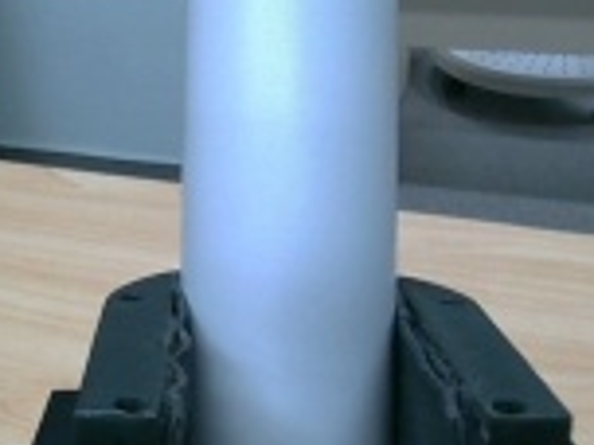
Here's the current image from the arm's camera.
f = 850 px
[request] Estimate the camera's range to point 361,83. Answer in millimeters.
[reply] 91 mm.
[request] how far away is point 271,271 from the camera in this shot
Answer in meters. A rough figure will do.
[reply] 0.09 m.
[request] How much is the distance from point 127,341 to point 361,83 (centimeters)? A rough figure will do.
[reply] 4 cm.
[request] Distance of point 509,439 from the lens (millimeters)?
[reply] 73 mm.
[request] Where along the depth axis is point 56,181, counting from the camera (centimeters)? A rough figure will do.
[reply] 49 cm.
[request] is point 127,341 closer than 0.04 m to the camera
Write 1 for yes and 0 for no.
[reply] 0
